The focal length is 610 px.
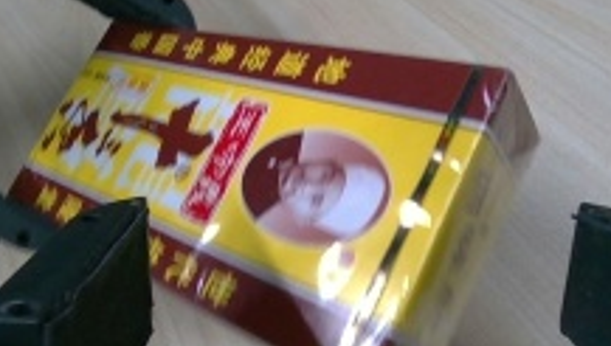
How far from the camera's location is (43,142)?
0.167m

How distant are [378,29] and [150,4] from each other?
3.77 inches

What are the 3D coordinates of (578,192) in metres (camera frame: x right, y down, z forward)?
(0.075, 0.005, 0.168)

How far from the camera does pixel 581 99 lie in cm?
18.3

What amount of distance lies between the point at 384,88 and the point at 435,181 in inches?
0.89

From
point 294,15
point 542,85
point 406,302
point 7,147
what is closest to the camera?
point 406,302

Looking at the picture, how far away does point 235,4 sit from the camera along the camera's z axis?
266mm

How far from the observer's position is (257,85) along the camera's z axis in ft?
0.434

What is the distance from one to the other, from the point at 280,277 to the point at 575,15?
0.147 meters

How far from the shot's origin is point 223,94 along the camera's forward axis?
0.137 m

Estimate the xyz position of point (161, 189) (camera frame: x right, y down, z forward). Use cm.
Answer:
(-3.1, 0.4, 13.3)

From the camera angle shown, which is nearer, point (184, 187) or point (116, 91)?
point (184, 187)

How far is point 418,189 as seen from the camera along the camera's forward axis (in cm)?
10.2

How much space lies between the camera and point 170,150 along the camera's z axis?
13.7cm

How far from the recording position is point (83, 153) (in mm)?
155

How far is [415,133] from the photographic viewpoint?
0.107 m

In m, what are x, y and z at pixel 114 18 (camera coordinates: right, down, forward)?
(-0.055, -0.044, 0.175)

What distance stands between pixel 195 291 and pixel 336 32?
145 millimetres

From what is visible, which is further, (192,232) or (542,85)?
(542,85)

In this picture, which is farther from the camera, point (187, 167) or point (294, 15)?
point (294, 15)

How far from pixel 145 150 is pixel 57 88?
0.532 feet

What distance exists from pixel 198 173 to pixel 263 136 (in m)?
0.017

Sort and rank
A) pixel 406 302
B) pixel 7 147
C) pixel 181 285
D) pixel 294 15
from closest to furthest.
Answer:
pixel 406 302 < pixel 181 285 < pixel 294 15 < pixel 7 147
